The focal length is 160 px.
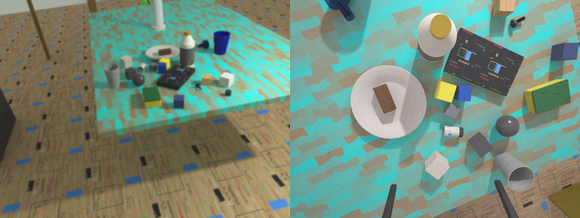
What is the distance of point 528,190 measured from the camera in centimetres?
123.7

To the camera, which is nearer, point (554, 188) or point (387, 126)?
point (387, 126)

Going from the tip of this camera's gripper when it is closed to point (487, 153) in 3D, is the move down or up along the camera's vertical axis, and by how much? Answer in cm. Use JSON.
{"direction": "down", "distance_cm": 6.6}

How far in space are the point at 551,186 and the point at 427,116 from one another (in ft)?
4.516

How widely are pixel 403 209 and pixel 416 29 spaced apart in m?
0.491

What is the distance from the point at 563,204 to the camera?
115.6 centimetres

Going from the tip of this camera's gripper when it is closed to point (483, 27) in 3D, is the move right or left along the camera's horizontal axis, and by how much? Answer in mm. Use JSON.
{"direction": "right", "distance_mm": 108}

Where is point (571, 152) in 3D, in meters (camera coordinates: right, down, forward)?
(0.410, 0.132, 0.480)

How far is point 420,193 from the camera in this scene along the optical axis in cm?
46.1

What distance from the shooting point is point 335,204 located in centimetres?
44.4

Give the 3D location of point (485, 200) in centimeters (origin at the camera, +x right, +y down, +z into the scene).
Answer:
(38.6, 70.1, 121.9)

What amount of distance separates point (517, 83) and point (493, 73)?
83 mm

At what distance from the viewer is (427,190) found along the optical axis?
46.2 centimetres

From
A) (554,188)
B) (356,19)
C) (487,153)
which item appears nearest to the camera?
(356,19)

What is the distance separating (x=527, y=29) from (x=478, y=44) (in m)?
0.139

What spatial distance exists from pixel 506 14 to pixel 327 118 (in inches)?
19.56

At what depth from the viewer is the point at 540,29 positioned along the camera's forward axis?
400 millimetres

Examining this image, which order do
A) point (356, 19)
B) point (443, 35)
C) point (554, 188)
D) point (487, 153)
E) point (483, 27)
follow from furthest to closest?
point (554, 188)
point (487, 153)
point (483, 27)
point (356, 19)
point (443, 35)

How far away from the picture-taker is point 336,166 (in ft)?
1.385

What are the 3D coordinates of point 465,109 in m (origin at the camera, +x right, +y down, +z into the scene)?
(0.080, 0.001, 0.423)

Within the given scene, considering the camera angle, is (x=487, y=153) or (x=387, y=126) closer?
(x=387, y=126)

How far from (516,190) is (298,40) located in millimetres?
606

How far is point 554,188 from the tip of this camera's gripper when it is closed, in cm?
156.3

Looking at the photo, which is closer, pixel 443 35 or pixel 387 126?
pixel 443 35

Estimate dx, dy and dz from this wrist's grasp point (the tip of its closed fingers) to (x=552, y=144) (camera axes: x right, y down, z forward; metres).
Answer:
(0.338, 0.043, 0.337)

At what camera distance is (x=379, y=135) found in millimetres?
394

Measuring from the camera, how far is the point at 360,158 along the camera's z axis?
424mm
